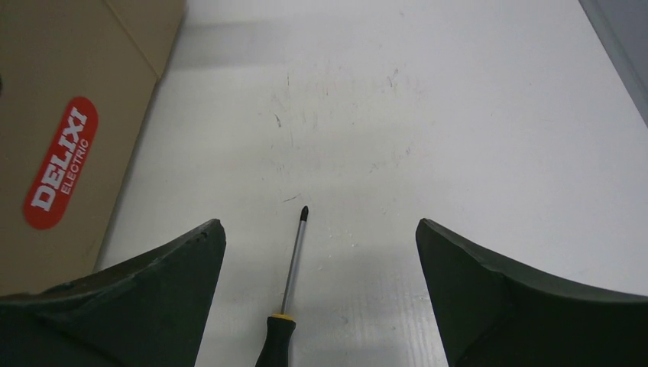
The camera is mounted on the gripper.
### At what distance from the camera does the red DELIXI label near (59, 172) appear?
17.7 cm

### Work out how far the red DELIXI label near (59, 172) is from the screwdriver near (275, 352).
15.6 cm

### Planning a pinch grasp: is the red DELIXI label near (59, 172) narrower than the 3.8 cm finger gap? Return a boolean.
true

